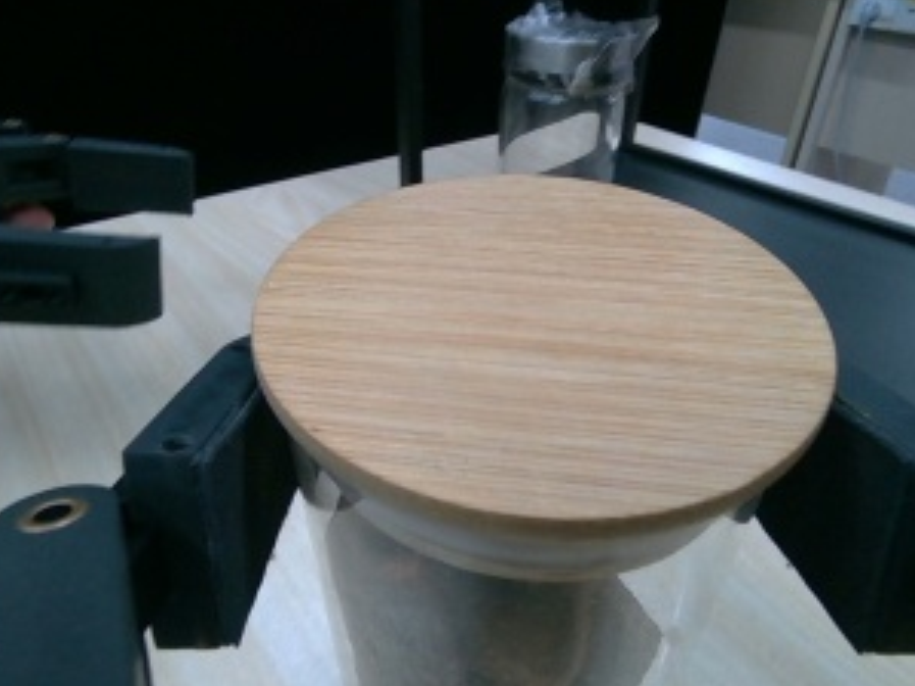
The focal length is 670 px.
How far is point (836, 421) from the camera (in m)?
0.073
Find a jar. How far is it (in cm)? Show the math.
Pixel: (543, 372)
Endpoints: (292, 433), (812, 433)
Apparent span = 812 - 292 = 520 px
Actual span ≈ 4.9 cm
Distance = focal length · actual span / apparent span = 670 · 4.9 / 520 = 6.3 cm
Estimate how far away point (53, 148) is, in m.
0.218
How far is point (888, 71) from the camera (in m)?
1.428
